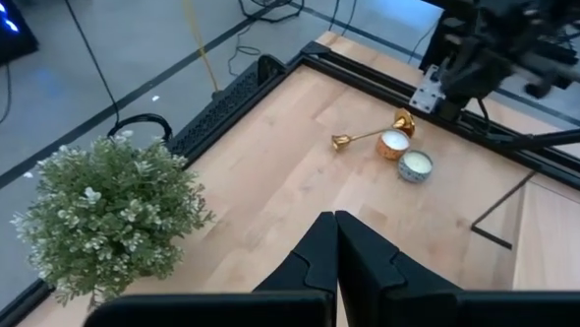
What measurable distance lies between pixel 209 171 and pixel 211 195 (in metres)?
0.051

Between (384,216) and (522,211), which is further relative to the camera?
(384,216)

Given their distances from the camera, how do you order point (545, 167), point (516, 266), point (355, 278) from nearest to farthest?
point (355, 278) < point (516, 266) < point (545, 167)

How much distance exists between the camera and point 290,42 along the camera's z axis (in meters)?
2.404

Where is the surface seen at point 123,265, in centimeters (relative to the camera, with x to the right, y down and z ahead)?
(-16.8, 10.3, 32.4)

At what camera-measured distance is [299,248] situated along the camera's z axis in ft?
0.253

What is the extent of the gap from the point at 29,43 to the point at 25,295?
7.025 feet

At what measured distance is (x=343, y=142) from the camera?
62.3 cm

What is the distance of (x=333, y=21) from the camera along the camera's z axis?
267.5 centimetres

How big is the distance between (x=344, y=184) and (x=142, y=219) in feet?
1.195

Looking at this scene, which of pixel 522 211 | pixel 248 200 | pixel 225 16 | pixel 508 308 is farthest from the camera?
pixel 225 16

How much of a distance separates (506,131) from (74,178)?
31.15 inches

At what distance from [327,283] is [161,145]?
367 mm

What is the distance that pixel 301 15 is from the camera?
266.7 cm

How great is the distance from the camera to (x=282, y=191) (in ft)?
1.862

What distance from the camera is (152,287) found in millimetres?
450

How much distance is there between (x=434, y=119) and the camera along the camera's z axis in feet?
2.318

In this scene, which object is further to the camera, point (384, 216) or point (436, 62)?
point (436, 62)

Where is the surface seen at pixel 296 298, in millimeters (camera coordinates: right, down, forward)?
(1, 15, 36)

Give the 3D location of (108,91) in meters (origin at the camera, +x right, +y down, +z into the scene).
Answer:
(-1.050, -0.419, 1.872)

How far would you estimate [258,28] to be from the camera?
248.5cm

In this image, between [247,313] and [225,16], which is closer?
[247,313]

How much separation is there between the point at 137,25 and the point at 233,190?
2.265 metres
